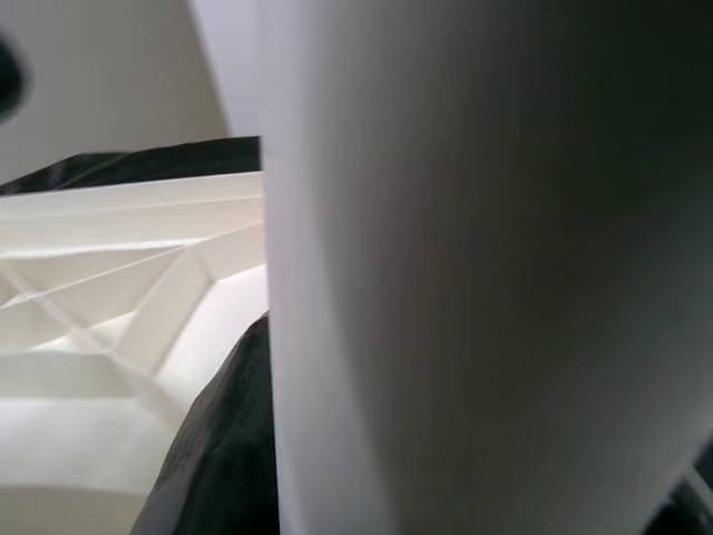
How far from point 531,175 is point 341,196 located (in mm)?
47

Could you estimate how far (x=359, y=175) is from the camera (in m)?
0.079

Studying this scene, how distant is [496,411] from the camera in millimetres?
52

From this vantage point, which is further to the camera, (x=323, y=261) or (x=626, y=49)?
(x=323, y=261)

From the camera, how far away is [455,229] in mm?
45

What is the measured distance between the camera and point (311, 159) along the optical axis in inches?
3.83

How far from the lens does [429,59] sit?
0.153ft

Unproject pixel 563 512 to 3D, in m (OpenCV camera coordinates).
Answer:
(0.029, 0.036, 0.064)

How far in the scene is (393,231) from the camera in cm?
4.9

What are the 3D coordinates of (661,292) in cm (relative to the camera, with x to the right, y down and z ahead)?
(3.0, 0.3, 4.4)

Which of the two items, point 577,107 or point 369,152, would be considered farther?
point 369,152

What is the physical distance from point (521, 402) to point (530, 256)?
1.9cm

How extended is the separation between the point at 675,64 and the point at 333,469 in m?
0.059

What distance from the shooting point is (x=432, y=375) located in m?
0.048

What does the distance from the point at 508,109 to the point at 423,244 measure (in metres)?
0.015

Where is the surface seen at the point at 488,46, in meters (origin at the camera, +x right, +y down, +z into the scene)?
(0.012, -0.020, 0.042)

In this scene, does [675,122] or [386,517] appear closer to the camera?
[675,122]

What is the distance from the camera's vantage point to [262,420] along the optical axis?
66mm

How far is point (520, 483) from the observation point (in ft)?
0.199

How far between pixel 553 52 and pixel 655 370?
35 mm
